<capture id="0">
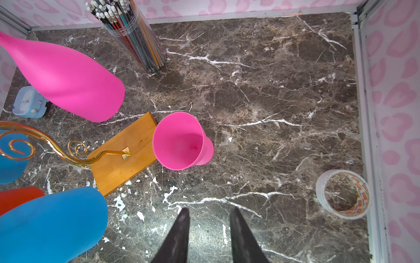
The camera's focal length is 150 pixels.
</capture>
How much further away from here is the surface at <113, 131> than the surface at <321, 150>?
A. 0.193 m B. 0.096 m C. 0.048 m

B. 0.096 m

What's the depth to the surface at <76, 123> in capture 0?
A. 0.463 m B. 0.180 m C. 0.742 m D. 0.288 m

A. 0.463 m

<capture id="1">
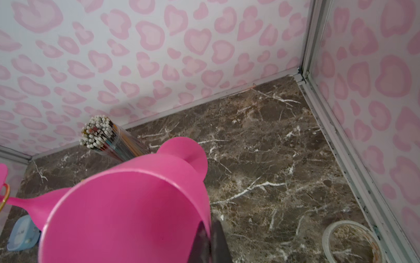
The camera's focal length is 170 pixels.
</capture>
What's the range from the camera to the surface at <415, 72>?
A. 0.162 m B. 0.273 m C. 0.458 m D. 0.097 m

B. 0.273 m

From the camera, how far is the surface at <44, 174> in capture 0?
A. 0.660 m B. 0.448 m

B. 0.448 m

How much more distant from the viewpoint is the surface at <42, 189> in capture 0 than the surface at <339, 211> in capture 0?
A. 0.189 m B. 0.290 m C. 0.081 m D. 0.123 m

D. 0.123 m

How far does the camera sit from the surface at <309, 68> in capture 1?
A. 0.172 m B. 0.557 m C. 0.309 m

B. 0.557 m

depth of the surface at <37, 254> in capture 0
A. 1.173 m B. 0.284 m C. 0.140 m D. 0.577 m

C. 0.140 m

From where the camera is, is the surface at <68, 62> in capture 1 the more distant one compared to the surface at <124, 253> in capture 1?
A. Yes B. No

A. Yes

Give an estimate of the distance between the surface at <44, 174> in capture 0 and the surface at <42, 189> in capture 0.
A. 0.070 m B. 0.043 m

B. 0.043 m

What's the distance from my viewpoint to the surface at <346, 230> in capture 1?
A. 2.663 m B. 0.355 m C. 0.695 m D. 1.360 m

B. 0.355 m

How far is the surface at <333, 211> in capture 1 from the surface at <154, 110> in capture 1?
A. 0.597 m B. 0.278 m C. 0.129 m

A. 0.597 m

